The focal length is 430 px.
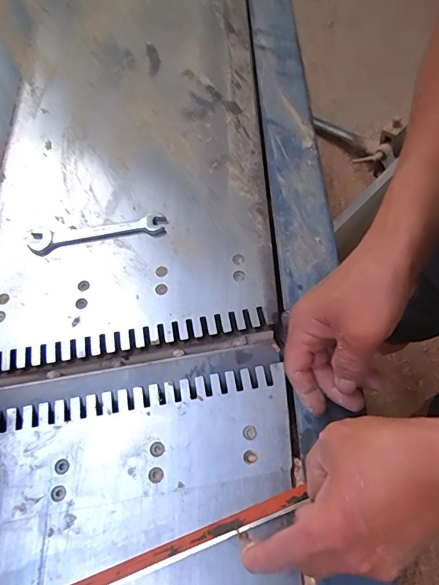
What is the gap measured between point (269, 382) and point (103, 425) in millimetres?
151

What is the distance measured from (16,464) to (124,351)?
130 mm

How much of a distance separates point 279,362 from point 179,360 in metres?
0.093

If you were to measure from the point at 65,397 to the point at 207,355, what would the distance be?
0.134 metres

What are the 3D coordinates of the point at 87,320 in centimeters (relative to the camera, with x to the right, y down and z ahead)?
(-12.9, 2.8, 41.7)

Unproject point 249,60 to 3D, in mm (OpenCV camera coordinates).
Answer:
(40, -310, 585)

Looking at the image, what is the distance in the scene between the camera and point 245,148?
51.6 centimetres

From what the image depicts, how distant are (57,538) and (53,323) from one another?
188 millimetres

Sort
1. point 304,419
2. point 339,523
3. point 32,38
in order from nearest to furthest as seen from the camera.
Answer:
point 339,523 → point 304,419 → point 32,38

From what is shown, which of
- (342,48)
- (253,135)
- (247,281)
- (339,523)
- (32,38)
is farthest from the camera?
(342,48)

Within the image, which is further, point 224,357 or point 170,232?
point 170,232

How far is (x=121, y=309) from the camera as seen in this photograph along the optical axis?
0.423m

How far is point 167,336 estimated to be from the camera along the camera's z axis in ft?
1.342

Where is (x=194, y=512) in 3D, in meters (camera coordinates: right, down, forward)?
(-0.020, 0.177, 0.334)

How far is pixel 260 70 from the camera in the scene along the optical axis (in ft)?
1.900

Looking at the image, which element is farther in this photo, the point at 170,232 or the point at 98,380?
the point at 170,232

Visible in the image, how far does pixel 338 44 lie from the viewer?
2.089m

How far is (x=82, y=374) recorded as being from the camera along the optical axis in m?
0.396

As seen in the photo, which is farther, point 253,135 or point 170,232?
point 253,135

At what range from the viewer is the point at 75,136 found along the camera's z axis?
20.86 inches

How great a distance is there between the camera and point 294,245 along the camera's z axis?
451 mm

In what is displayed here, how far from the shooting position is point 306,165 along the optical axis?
502 millimetres

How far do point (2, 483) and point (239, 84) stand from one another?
0.521 m
